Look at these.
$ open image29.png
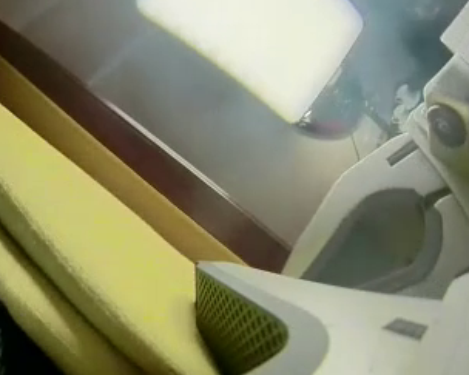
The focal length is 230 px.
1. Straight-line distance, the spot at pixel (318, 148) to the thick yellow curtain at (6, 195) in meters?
Estimated: 1.183 m.
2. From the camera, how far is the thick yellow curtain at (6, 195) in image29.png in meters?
0.043 m or so.
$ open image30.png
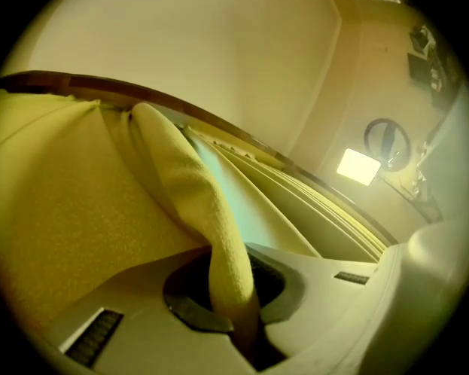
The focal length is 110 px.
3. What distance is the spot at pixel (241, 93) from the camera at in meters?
1.023 m, roughly.
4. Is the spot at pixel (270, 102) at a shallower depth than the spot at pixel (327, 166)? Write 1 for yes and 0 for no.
1
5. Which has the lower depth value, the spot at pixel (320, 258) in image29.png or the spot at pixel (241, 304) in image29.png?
That's the spot at pixel (241, 304) in image29.png.
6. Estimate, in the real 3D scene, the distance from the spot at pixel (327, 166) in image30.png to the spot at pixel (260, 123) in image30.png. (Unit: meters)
Straight line: 1.234 m.
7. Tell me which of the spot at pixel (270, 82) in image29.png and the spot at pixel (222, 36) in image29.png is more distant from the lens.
the spot at pixel (270, 82) in image29.png
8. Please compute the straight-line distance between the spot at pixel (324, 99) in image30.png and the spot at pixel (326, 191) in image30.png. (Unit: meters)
Somewhere around 1.792 m.
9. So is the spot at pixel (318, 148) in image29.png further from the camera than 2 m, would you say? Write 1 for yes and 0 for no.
0
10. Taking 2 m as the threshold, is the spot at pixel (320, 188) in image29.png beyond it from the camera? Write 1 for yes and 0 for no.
0
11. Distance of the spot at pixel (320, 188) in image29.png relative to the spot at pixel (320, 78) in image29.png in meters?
I'd say 0.688 m.
